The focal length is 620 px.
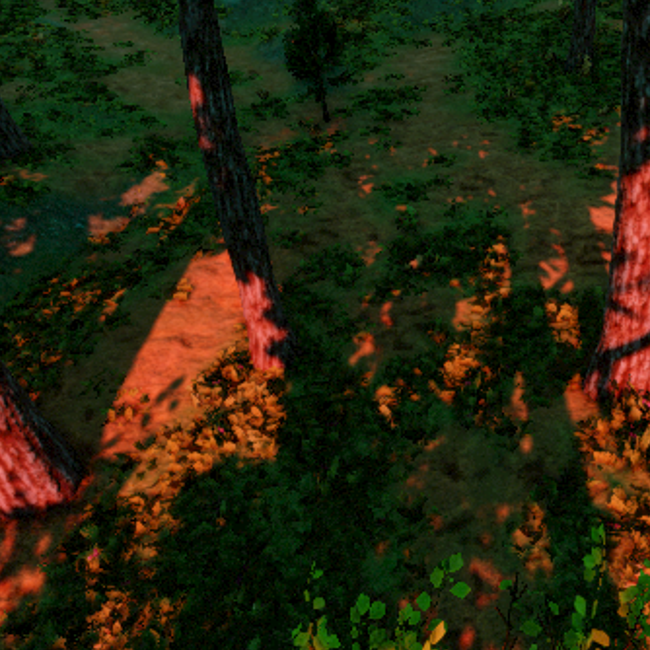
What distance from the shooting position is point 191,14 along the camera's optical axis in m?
8.24

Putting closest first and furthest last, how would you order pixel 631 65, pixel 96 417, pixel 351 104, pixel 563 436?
pixel 631 65 → pixel 563 436 → pixel 96 417 → pixel 351 104

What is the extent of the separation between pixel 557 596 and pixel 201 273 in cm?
956

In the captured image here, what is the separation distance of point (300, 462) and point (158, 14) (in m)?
22.8

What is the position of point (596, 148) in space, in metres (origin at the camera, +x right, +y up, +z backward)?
(6.98, 4.50, -15.27)

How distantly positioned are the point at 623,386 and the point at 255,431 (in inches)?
221

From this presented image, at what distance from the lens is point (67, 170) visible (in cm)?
1680

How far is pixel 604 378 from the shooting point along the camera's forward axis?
8621mm

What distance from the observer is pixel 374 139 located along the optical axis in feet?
58.8

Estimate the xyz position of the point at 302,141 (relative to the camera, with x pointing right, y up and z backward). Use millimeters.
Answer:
(-458, 5124, -18338)

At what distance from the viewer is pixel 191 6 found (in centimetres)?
819

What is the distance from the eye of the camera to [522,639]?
6563 mm

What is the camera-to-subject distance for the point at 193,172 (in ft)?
56.9

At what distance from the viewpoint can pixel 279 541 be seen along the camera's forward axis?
27.3 feet

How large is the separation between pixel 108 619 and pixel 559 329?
7.97 metres

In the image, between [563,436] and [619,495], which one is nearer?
[619,495]

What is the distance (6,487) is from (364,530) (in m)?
4.87

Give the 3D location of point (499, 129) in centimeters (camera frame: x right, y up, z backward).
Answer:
(499, 549, -1735)

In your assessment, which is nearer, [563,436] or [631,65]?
[631,65]

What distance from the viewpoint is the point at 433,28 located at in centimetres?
2447

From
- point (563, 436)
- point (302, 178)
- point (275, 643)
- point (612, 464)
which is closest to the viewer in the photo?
point (275, 643)

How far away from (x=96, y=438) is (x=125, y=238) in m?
6.12

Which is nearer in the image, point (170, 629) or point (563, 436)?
point (170, 629)
